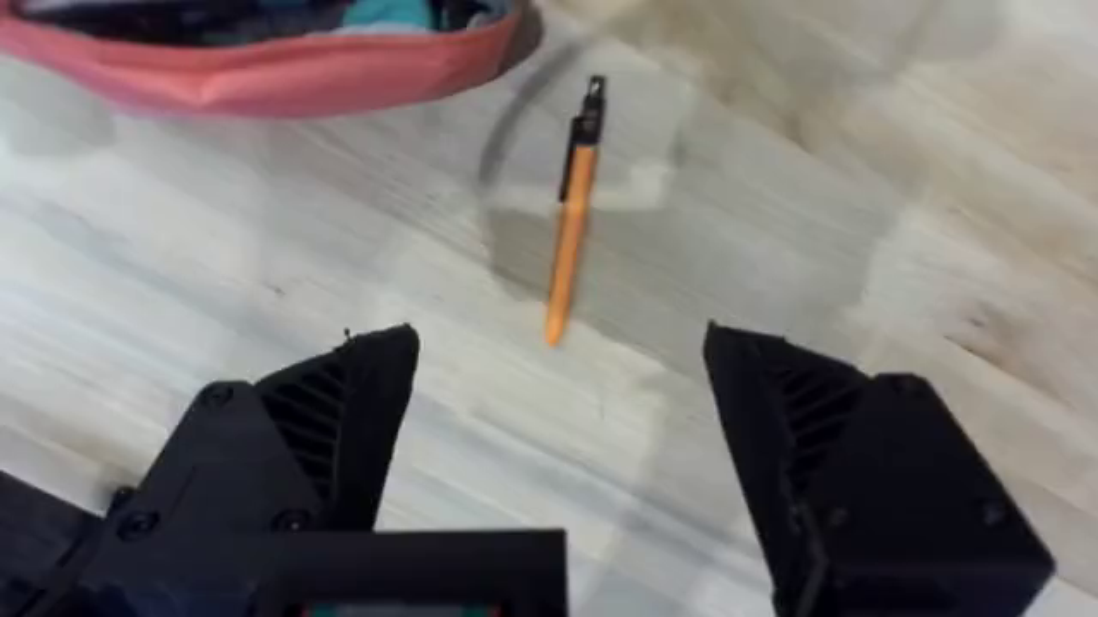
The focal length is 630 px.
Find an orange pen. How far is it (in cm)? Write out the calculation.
Position in the image: (572, 216)
Edge pixels: (552, 345), (593, 76)
Span in pixels = sqrt((593 - 552)^2 + (345 - 76)^2) = 272 px
Actual span: about 14.4 cm
Distance from the camera = focal length * actual span / span in pixels = 630 * 14.4 / 272 = 33.4 cm
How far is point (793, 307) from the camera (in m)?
0.34
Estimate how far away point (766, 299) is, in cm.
33.7
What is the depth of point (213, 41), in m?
0.25
